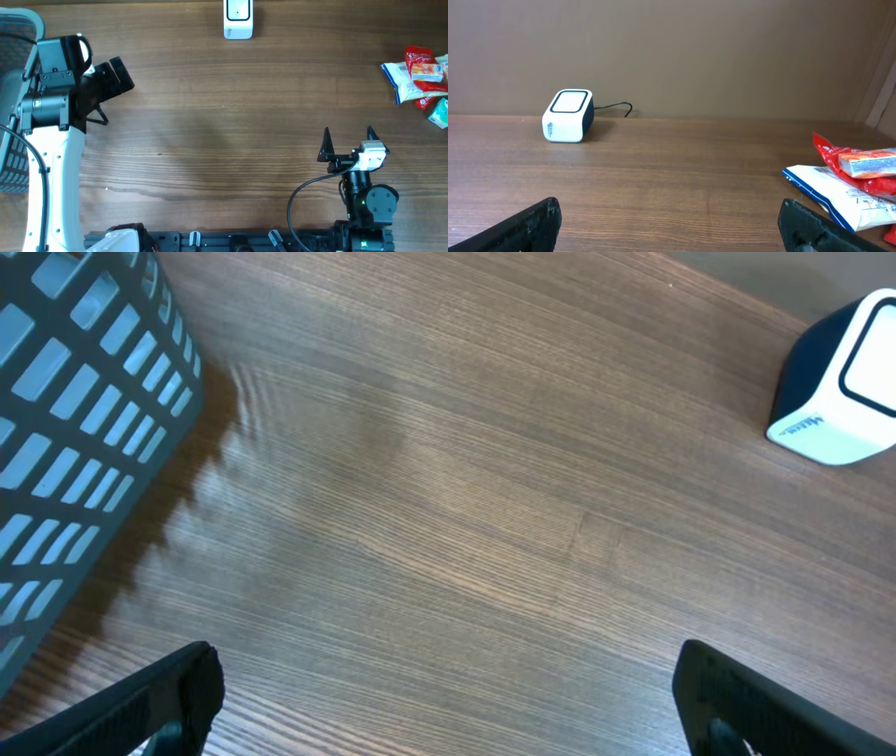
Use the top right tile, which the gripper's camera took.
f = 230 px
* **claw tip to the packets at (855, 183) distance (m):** 0.345
